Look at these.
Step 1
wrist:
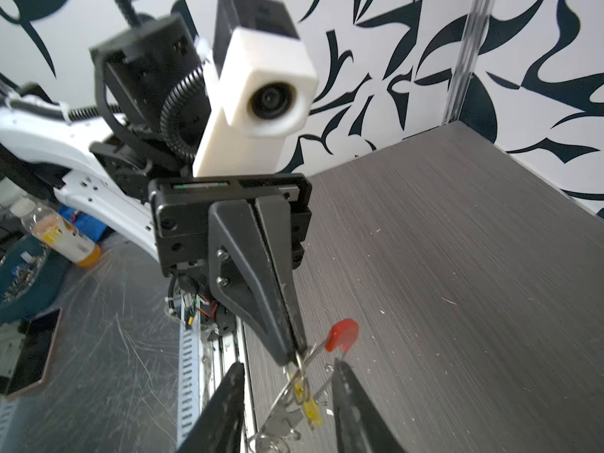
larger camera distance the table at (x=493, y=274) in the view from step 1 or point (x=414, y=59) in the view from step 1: Point (x=414, y=59) in the view from step 1.
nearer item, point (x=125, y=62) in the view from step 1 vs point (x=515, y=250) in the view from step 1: Point (x=125, y=62) in the view from step 1.
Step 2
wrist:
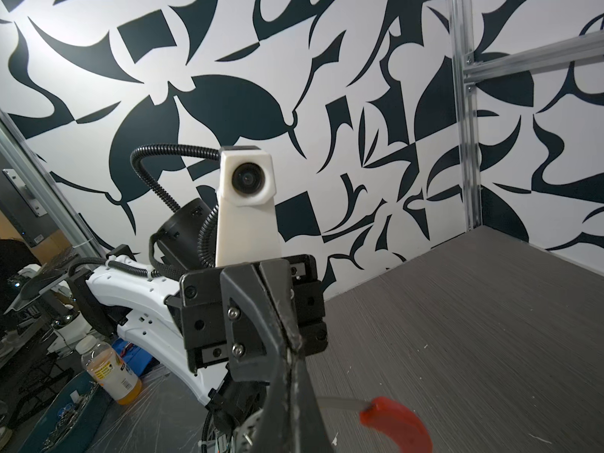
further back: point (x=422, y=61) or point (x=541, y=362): Point (x=422, y=61).
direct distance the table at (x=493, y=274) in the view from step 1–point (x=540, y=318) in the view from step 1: 0.09 m.
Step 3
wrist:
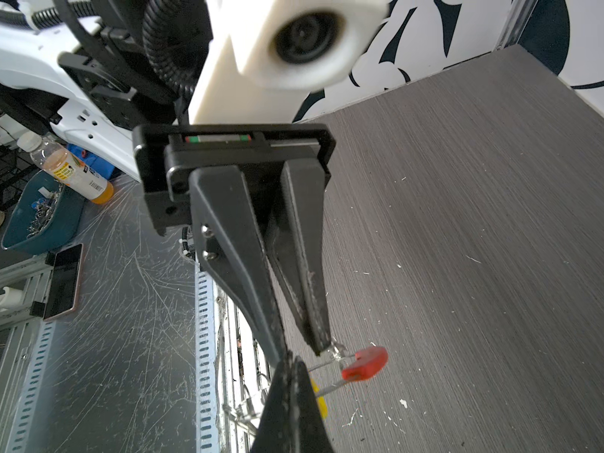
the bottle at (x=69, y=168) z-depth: 0.57 m.
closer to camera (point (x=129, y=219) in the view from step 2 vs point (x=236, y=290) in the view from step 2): Point (x=236, y=290) in the view from step 2.
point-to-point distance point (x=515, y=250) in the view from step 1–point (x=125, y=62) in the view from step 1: 0.63 m.
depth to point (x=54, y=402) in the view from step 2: 0.66 m.
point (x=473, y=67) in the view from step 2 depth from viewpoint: 0.64 m.
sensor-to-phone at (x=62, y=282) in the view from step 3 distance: 0.56 m.
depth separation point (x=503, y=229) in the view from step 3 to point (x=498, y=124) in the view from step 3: 0.10 m.
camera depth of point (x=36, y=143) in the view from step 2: 0.52 m.
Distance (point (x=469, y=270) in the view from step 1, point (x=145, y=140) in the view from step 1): 0.54 m.
